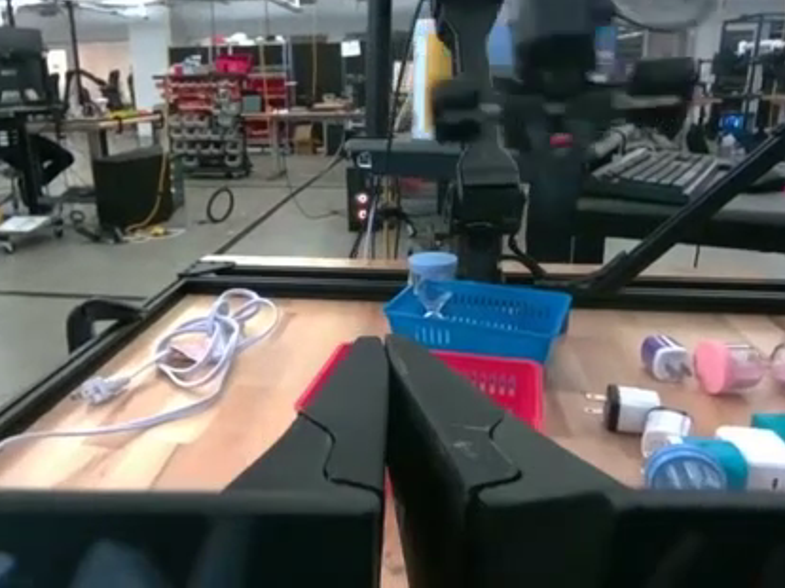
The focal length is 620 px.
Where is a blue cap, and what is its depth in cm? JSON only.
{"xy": [683, 467], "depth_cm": 36.3}
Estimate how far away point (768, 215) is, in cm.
86.4
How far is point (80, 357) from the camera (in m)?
0.576
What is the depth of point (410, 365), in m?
0.090
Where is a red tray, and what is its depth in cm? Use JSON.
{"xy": [505, 378], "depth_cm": 45.1}
